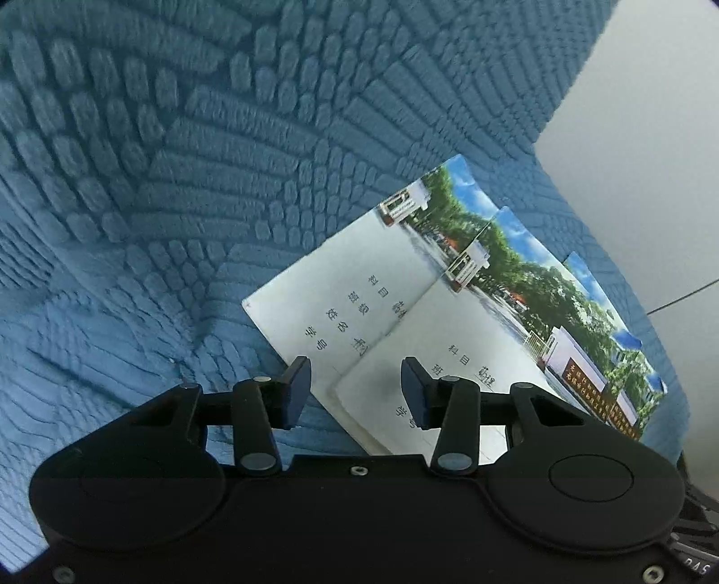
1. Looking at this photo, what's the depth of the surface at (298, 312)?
~18.7 cm
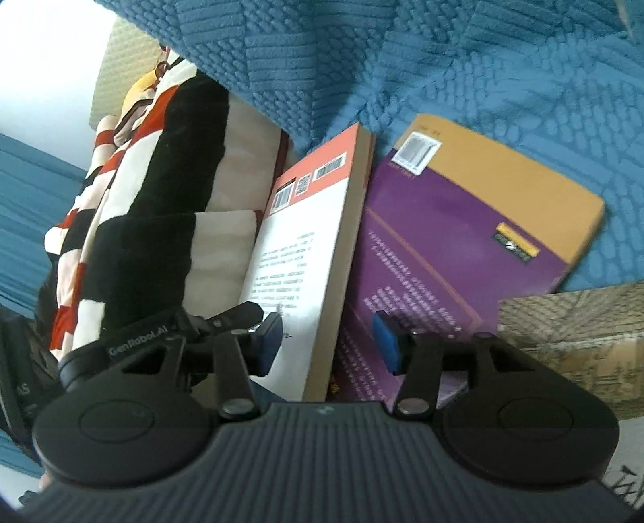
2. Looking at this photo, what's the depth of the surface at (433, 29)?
~16.8 cm
